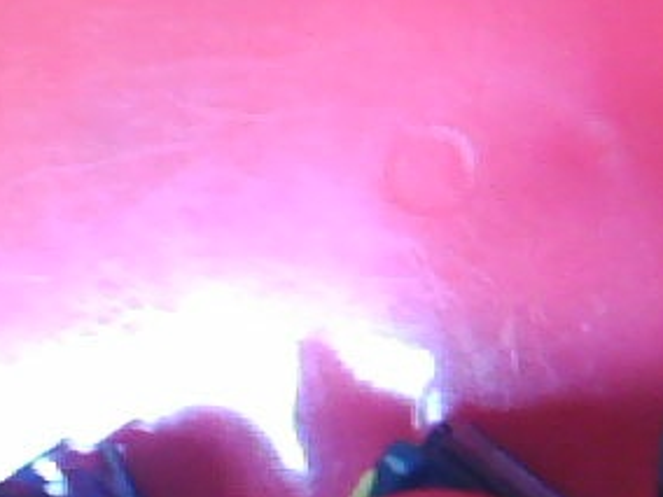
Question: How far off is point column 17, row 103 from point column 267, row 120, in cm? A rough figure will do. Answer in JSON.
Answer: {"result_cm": 5}

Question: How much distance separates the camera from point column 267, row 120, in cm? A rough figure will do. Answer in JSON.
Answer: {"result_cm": 20}

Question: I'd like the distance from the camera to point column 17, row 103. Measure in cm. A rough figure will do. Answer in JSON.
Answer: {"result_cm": 21}

